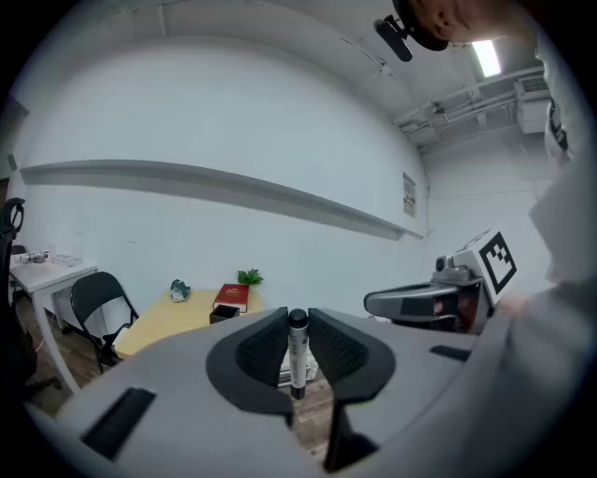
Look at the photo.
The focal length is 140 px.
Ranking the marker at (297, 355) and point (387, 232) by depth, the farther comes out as point (387, 232).
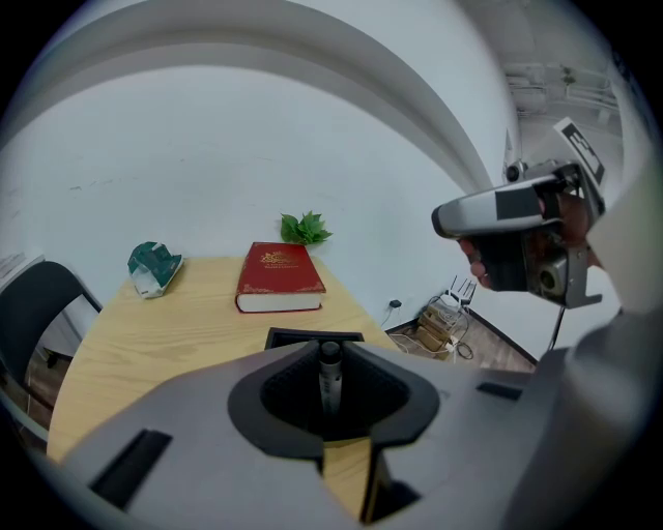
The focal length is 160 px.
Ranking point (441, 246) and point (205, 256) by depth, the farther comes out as point (441, 246).
